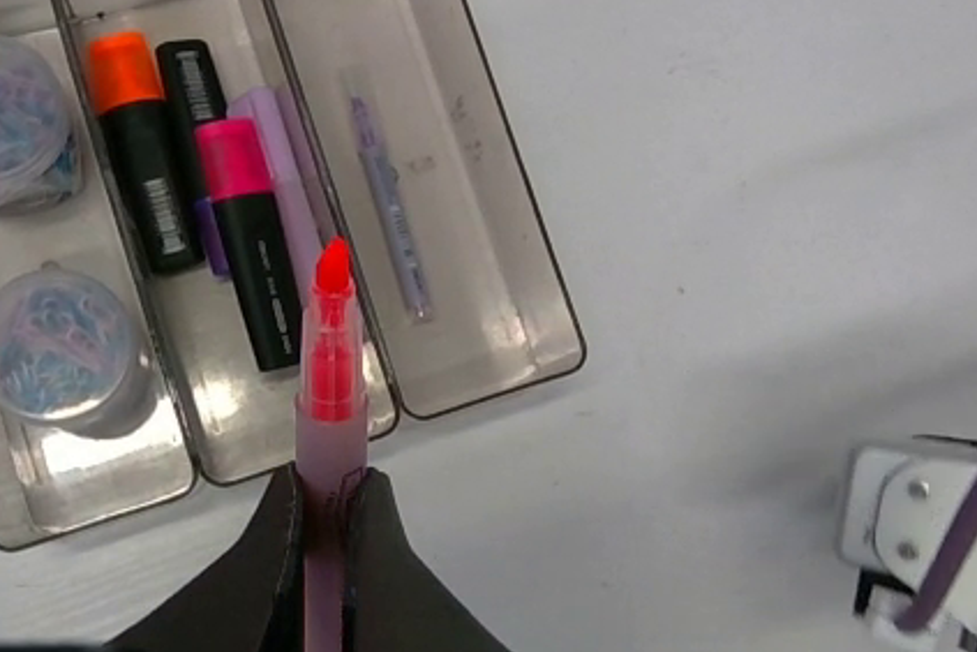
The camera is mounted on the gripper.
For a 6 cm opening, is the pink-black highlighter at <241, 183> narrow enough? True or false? True.
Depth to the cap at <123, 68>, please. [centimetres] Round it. ~39 cm.
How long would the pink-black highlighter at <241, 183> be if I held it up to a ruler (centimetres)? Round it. ~10 cm.
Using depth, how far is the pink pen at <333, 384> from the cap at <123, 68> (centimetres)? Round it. ~31 cm.
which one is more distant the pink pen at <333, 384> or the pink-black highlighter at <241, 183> The pink-black highlighter.
